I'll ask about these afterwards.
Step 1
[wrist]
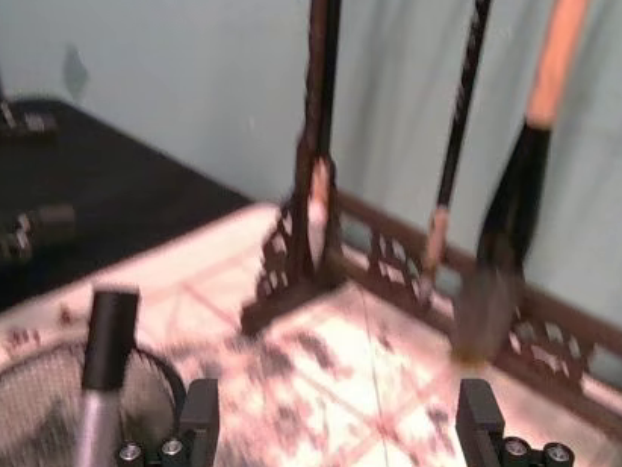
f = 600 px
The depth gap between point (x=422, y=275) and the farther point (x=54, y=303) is 9 cm.
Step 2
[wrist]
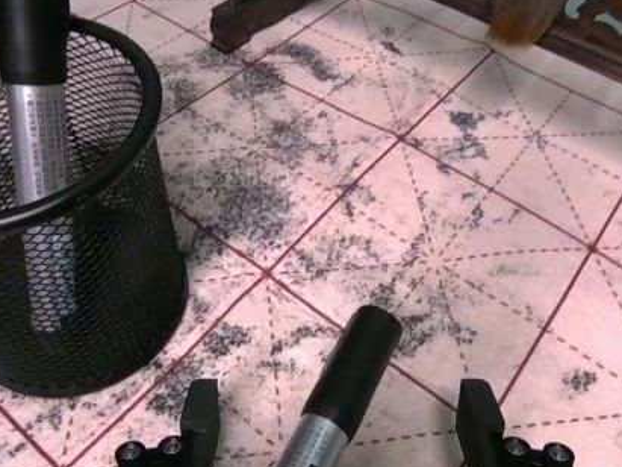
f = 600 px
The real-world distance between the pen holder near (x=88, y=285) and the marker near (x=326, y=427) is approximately 8 cm.
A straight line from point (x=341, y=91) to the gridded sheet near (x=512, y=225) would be 11 cm long.
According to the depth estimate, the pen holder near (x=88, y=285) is 17 cm from the camera.
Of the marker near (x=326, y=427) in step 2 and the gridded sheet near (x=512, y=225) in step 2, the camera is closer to the marker.
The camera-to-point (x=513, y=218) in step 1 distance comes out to 28 cm.
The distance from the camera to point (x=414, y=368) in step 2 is 22 cm.
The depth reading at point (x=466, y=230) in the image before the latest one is 45 cm.
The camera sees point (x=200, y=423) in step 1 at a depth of 15 cm.
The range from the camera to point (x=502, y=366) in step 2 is 22 cm.
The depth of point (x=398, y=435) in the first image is 35 cm.
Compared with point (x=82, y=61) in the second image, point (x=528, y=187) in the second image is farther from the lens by 8 cm.
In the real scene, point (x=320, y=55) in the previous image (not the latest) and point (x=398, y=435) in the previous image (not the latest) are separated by 23 cm, point to point.
